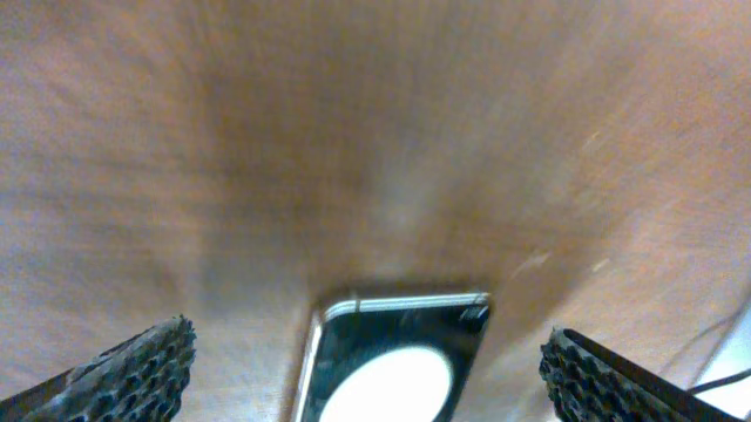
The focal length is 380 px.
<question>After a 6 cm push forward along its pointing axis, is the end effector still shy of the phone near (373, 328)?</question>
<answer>Nope.</answer>
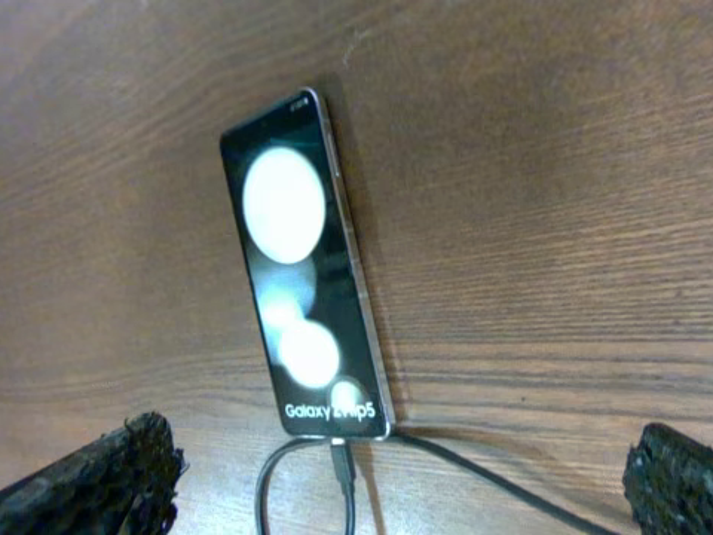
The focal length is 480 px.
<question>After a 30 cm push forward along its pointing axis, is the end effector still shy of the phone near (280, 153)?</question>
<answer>Nope.</answer>
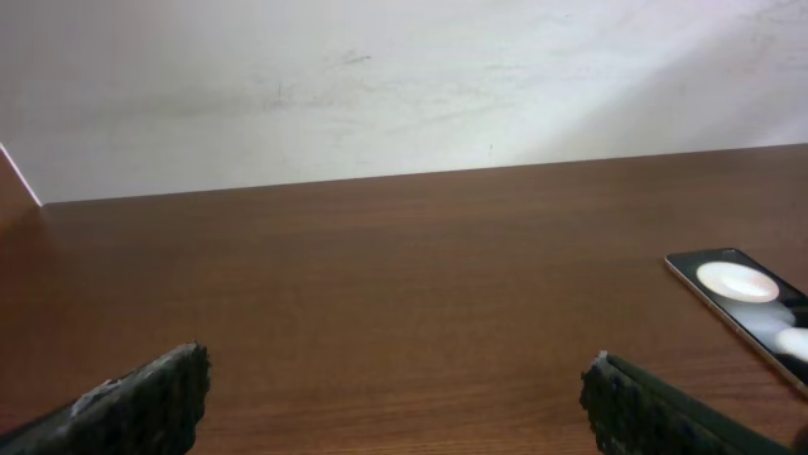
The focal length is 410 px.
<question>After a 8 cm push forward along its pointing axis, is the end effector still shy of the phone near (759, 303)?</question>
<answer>Yep.</answer>
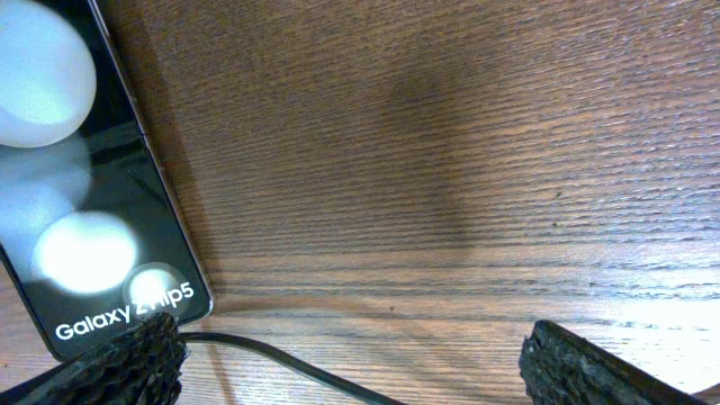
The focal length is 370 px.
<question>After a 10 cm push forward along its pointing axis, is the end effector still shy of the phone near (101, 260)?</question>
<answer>Nope.</answer>
